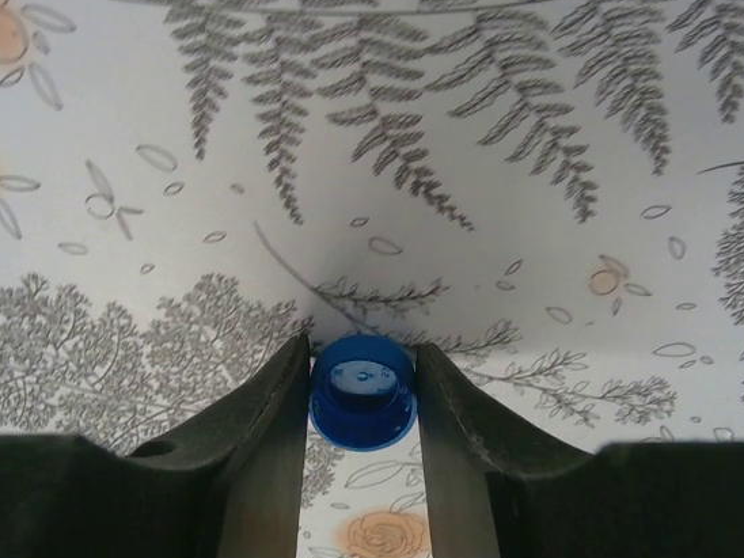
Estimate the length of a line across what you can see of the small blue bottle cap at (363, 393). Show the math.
Real size: about 3.1 cm
Edge pixels: (363, 336), (363, 451)
Apparent size = 451 - 336 = 115 px
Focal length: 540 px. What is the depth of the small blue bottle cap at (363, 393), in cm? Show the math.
Distance = focal length * real size / apparent size = 540 * 3.1 / 115 = 14.6 cm
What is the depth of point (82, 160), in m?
0.129
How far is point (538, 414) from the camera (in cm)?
16.1
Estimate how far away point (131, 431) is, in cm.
16.7
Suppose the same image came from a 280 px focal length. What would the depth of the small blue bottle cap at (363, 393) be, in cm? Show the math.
Distance = focal length * real size / apparent size = 280 * 3.1 / 115 = 7.5 cm
